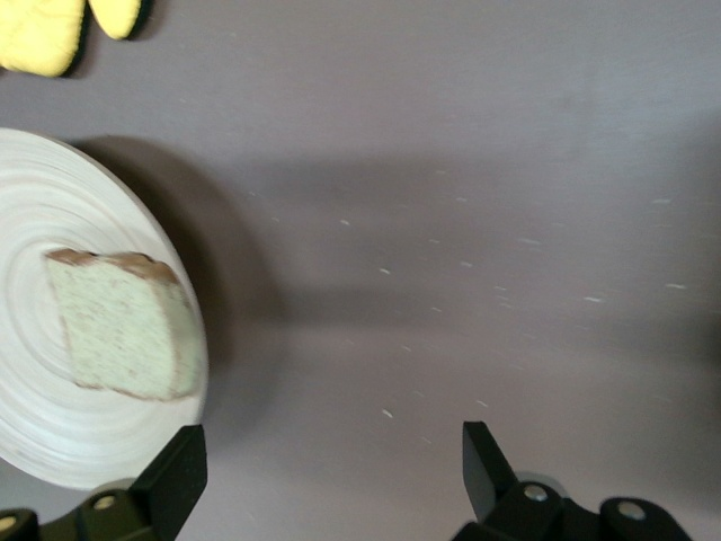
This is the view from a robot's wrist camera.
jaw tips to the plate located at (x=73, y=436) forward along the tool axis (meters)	0.248
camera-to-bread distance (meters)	0.313
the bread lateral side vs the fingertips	left
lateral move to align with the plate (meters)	left: 0.271
